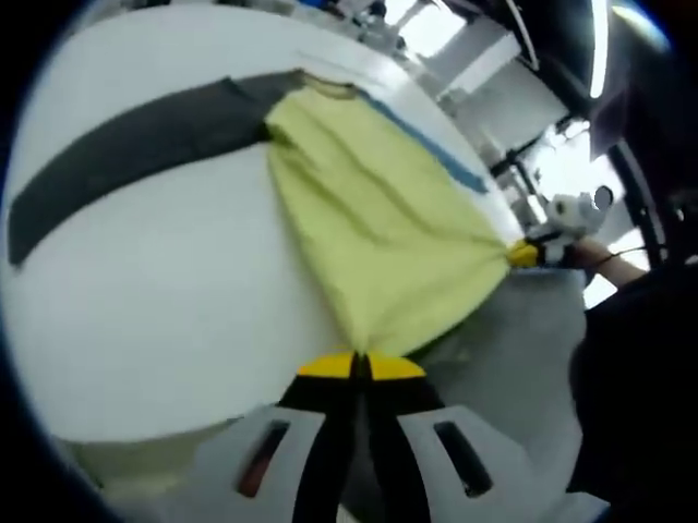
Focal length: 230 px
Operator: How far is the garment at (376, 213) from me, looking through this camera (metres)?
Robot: About 0.223 metres.
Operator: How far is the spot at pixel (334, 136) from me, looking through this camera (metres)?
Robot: About 0.253 metres.
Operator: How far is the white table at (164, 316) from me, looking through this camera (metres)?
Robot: About 0.097 metres.
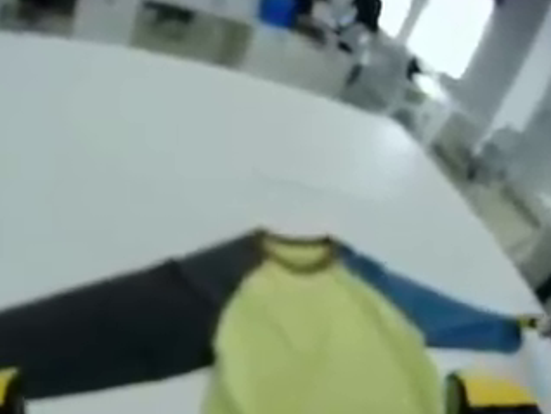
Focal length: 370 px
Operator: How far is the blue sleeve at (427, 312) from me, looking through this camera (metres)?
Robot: About 0.549 metres.
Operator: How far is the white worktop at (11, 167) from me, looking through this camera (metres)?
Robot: About 0.429 metres.
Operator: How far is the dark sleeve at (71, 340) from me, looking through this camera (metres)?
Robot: About 0.297 metres.
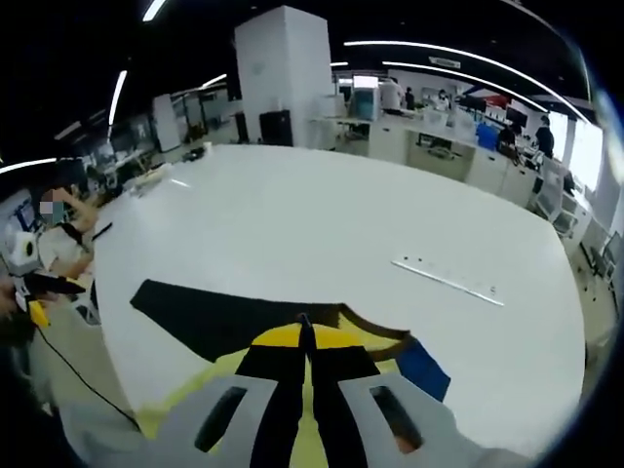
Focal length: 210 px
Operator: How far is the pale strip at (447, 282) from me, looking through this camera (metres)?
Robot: About 0.341 metres.
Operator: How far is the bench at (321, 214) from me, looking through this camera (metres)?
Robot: About 0.557 metres.
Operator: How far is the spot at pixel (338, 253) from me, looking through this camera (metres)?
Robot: About 0.436 metres.
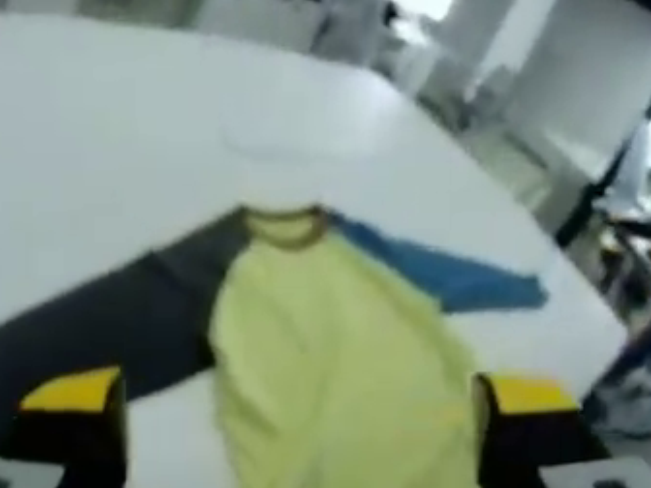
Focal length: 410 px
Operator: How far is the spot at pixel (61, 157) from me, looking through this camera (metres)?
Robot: About 0.447 metres.
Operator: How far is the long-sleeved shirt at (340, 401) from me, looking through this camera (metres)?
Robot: About 0.372 metres.
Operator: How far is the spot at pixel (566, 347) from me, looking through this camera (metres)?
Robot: About 0.603 metres.
